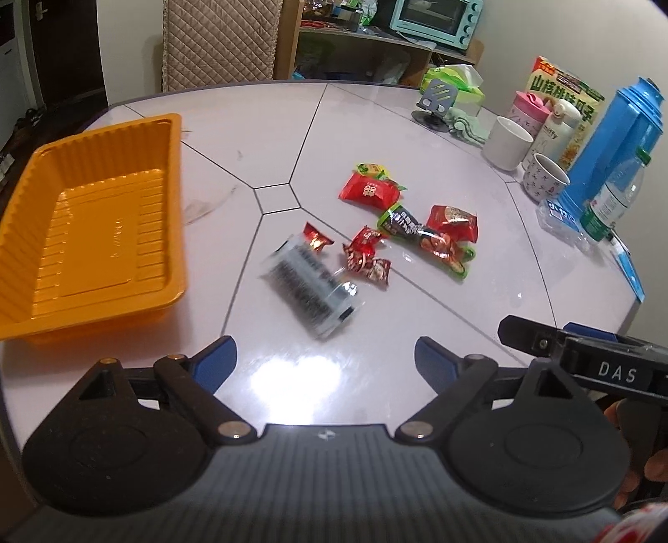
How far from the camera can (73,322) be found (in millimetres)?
157

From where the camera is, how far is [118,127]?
0.970ft

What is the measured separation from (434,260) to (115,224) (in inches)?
14.45

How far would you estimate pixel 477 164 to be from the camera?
1.692ft

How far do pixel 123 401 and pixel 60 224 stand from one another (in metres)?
0.35

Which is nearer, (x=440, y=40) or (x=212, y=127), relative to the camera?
(x=212, y=127)

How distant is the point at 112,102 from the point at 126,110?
97.5 centimetres

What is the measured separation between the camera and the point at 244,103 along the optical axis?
49.9cm

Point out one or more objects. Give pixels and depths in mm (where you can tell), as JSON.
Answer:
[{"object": "long green-edged packet", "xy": [425, 240], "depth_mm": 329}, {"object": "orange tray", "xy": [96, 225], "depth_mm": 284}, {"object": "red square packet", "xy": [370, 190], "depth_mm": 357}, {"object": "blue jug", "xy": [617, 141]}, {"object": "white mug", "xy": [507, 141], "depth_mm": 477}, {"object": "table", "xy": [250, 133], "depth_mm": 435}]

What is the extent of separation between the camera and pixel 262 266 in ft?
0.97

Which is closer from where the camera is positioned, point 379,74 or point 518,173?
point 518,173

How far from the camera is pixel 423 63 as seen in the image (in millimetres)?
1092

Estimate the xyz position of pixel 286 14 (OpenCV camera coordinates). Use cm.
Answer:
(-13.9, -88.5, 83.6)

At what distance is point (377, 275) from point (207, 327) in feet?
0.54

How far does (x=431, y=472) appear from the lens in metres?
0.05

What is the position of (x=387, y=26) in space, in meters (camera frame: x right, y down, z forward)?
(0.257, -0.983, 0.998)

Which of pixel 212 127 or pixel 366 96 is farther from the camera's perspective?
pixel 366 96

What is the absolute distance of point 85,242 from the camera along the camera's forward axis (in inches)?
10.57
